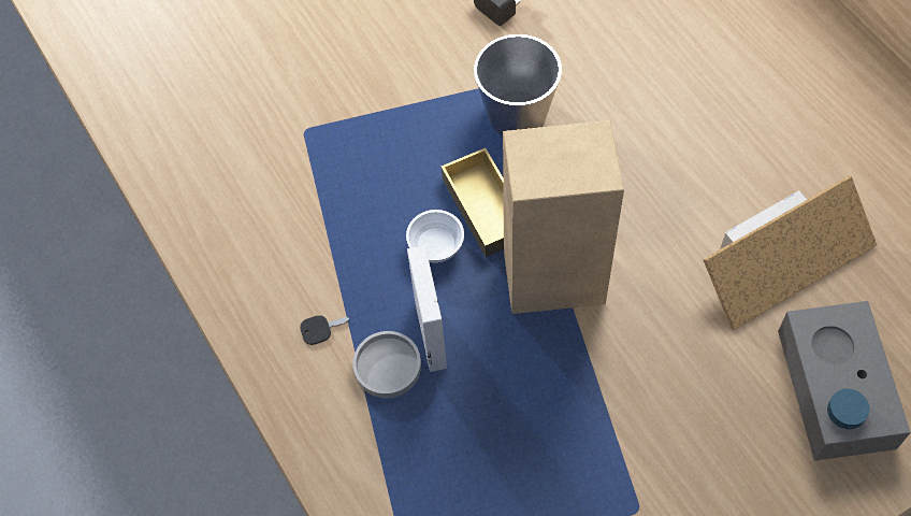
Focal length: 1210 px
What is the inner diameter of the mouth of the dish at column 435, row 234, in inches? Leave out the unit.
2.1

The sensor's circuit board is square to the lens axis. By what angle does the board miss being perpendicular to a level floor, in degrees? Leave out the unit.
62

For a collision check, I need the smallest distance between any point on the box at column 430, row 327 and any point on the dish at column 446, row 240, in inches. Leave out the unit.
1.2

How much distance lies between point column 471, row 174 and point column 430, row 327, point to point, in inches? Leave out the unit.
9.6

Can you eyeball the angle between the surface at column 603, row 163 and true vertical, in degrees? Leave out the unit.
90

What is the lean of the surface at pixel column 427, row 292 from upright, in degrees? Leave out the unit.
90

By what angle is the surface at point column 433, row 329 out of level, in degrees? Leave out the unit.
90

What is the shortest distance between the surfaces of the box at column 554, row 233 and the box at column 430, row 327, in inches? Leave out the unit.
2.9

